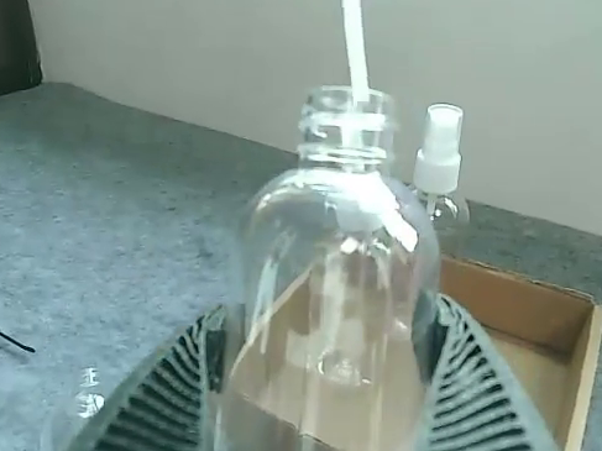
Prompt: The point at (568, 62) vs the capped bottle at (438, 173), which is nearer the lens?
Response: The capped bottle at (438, 173) is closer to the camera.

